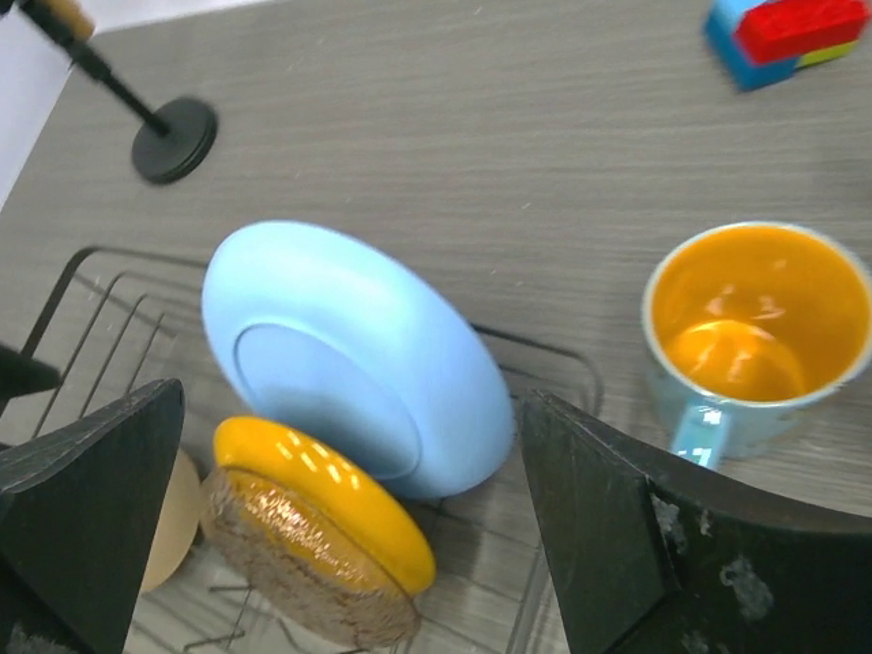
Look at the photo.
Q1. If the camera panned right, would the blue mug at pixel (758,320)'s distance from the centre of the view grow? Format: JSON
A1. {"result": "no"}

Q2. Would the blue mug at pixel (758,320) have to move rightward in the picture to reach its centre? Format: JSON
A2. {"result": "no"}

